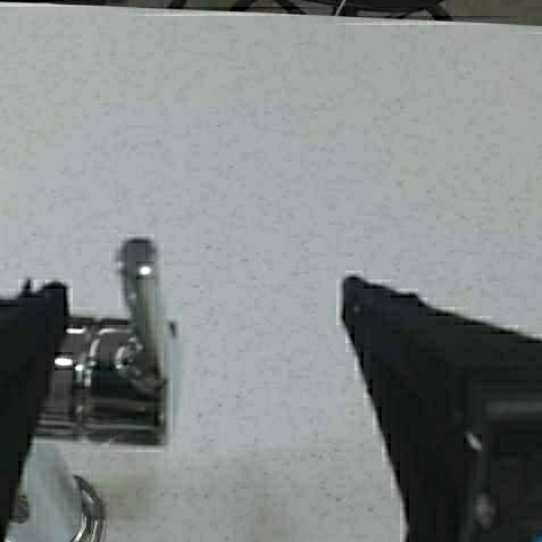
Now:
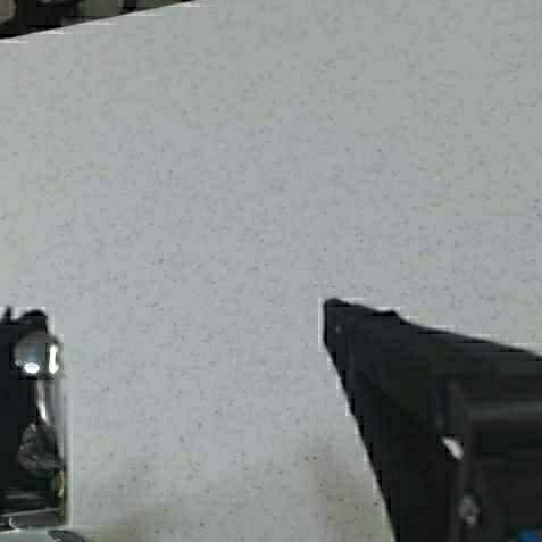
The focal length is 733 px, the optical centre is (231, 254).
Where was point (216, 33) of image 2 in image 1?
[298, 49]
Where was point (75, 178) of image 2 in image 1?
[142, 153]
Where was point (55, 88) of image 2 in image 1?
[134, 63]
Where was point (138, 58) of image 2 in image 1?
[219, 54]
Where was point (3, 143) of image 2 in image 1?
[77, 103]
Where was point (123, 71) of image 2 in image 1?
[203, 63]
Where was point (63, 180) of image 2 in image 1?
[129, 151]
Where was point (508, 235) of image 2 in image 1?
out of view
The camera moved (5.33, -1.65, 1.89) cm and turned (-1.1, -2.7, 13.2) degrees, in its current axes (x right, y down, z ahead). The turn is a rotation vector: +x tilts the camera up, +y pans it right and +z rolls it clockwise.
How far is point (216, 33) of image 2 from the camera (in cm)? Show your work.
Match in image 1: (298, 49)
Lens distortion: small
Without the rotation = (298, 49) rotated by (1.1, 2.7, -13.2) degrees = (282, 19)
Parallax in x = 282 - 216 = 66 px
Pixels from centre = 282 - 231 = 51 px
Depth = (focal length * move right - pixels from centre * move ahead) / parallax = (733 * 5.33 - 51 * 1.89) / 66 = (3906.89 - 96.39) / 66 = 3810.5 / 66 = 57.7 cm
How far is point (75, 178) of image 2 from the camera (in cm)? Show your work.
Match in image 1: (142, 153)
Lens distortion: small
Without the rotation = (142, 153) rotated by (1.1, 2.7, -13.2) degrees = (154, 158)
Parallax in x = 154 - 75 = 79 px
Pixels from centre = 154 - 231 = -77 px
Depth = (focal length * move right - pixels from centre * move ahead) / parallax = (733 * 5.33 - (-77) * 1.89) / 79 = (3906.89 - (-145.53)) / 79 = 4052.42 / 79 = 51.3 cm
